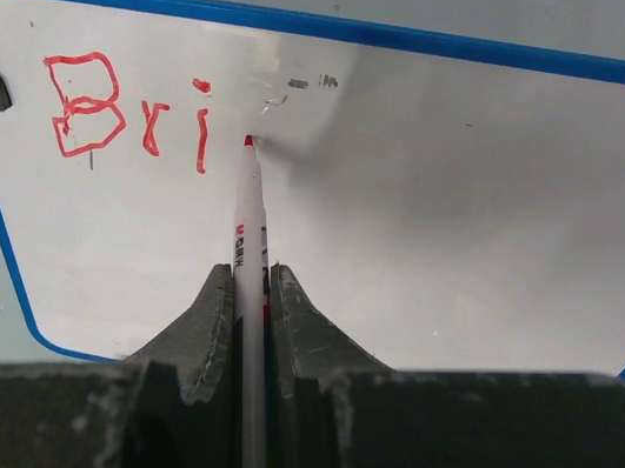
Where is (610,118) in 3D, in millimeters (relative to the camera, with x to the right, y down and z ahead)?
(89, -35, 162)

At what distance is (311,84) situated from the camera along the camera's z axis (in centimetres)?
16.2

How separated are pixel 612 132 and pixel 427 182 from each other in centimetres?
5.7

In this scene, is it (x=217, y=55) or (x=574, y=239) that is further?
(x=574, y=239)

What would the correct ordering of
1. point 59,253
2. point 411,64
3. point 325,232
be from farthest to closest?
point 59,253
point 325,232
point 411,64

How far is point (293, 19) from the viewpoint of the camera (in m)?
0.149

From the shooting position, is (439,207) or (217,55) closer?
(217,55)

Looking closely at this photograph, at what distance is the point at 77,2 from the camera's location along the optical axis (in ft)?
0.486

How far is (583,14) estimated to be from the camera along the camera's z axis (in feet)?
1.138

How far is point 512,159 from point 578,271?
2.35 inches

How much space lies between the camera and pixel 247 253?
13.5 cm

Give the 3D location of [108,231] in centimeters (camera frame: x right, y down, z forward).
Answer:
(-8.8, -0.1, 21.1)

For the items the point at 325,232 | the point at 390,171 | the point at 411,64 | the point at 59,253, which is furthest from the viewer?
the point at 59,253

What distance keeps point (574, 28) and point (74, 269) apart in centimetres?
34.2

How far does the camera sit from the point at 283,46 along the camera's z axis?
0.506 ft

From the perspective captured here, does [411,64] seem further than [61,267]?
No

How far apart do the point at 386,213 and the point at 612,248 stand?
3.22 inches

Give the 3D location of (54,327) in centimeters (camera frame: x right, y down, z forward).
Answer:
(-13.9, 5.0, 25.9)

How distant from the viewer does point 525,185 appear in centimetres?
18.0

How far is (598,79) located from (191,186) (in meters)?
0.137

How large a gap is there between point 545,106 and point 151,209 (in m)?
0.145

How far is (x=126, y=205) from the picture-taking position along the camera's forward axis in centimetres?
20.1

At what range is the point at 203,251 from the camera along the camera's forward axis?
21.4cm
